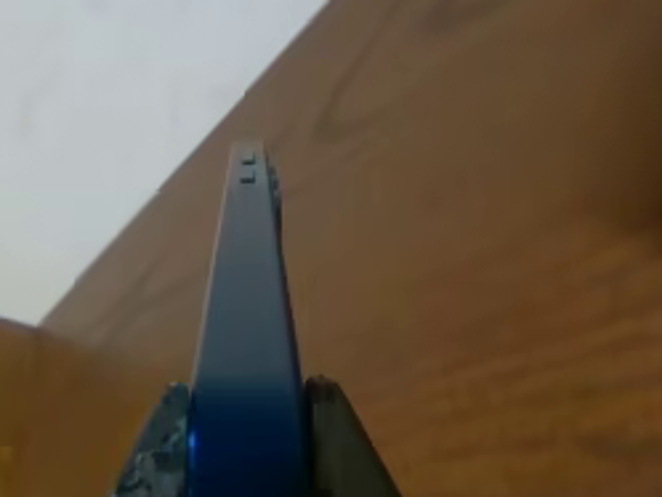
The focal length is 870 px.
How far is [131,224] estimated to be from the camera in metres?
0.848

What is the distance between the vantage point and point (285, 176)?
57.9 cm

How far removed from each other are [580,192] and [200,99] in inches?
15.74

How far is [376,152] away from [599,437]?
0.220 m

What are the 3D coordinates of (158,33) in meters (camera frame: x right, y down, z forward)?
(-0.127, -0.158, 0.612)

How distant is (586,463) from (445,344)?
9.3 centimetres

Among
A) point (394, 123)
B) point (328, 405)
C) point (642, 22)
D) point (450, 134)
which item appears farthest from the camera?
point (394, 123)

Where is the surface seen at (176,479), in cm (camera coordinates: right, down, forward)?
(-1.4, 2.0, 7.6)

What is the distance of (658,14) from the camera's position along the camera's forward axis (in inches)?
13.03

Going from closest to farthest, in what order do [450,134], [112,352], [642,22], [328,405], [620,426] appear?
[328,405] → [620,426] → [642,22] → [450,134] → [112,352]

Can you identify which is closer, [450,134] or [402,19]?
[450,134]

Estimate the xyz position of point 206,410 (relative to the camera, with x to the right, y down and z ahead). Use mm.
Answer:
(-12, 15, 82)

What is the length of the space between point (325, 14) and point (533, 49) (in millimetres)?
232

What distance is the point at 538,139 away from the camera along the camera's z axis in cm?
37.3

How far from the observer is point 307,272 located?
51.6 centimetres

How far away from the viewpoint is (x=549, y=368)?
1.093 feet

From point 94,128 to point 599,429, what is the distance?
53.4cm

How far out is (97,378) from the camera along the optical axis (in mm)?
818

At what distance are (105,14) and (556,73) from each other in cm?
35.6

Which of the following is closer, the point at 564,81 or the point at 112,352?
the point at 564,81

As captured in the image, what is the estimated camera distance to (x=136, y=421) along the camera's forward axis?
0.692 metres

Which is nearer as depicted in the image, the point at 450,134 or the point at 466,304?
the point at 466,304

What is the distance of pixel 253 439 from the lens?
7.8 cm
